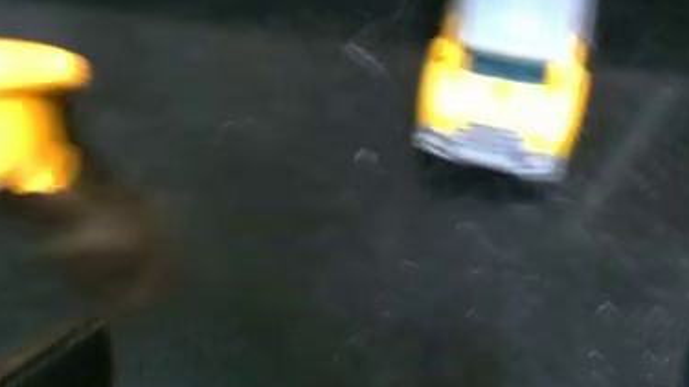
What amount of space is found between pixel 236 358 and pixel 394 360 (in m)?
0.062

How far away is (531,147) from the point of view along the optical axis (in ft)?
0.744

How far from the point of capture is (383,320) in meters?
0.236

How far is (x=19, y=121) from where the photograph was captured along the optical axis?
23.7 cm

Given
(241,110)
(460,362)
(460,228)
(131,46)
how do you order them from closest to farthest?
(460,362) < (460,228) < (241,110) < (131,46)

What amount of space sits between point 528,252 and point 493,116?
6.0cm

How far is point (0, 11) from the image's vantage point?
328 mm

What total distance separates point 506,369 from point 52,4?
0.297m

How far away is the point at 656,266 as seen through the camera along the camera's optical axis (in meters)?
0.234

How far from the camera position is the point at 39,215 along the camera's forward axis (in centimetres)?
27.0

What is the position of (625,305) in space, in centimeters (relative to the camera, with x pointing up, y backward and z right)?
(-4.4, -22.9, 11.0)

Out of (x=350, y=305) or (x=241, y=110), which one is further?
(x=241, y=110)

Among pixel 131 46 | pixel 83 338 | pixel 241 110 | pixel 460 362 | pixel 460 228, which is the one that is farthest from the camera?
pixel 131 46

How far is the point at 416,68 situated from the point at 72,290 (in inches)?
7.19

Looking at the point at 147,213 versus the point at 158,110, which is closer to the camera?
the point at 147,213

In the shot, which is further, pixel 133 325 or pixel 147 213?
pixel 147 213

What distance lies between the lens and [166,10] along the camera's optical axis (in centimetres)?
31.6

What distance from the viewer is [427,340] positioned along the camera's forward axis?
0.759ft

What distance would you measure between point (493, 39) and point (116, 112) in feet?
0.602

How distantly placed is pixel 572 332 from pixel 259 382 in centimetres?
12.1

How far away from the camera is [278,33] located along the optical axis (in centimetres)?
30.2

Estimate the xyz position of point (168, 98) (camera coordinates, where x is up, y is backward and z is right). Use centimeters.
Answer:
(4.7, -29.1, -8.6)

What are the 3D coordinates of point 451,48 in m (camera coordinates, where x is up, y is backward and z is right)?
(0.055, -0.223, 0.040)
